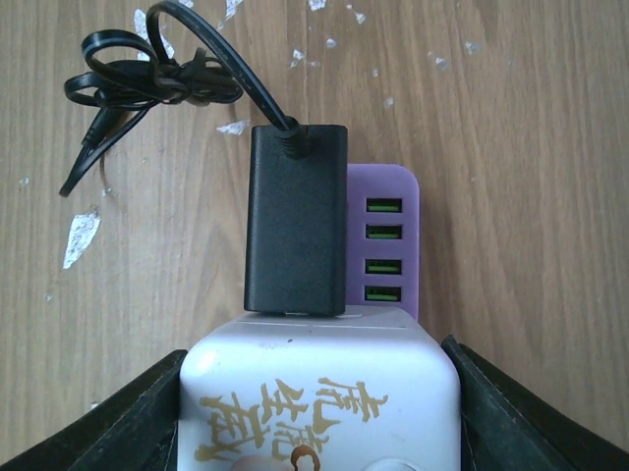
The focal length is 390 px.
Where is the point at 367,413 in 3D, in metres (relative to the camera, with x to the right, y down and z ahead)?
(0.009, 0.032, 0.070)

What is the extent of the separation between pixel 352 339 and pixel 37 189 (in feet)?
0.591

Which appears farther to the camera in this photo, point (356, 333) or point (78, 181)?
point (78, 181)

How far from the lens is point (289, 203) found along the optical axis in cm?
9.7

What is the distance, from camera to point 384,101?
17.1cm

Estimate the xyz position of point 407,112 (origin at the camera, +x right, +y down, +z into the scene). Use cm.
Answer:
(4.0, -5.5, 17.0)

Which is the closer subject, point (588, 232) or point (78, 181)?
point (588, 232)

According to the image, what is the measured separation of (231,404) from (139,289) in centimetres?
11.9

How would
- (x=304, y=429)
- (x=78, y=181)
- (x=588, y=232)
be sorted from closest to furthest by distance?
(x=304, y=429)
(x=588, y=232)
(x=78, y=181)

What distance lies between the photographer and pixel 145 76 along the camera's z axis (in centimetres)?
10.5

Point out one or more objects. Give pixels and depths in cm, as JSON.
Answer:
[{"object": "socket", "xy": [383, 246], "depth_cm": 13.7}, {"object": "black plug", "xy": [296, 217], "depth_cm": 9.6}]

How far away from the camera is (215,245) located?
6.76 inches

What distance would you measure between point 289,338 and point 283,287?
0.063 feet

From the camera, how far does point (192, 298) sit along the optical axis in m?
0.170

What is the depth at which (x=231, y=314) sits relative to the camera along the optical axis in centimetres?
16.8

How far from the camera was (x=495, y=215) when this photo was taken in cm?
16.3

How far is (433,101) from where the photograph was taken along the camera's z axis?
0.556 feet

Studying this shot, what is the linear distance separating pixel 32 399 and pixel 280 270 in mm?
157
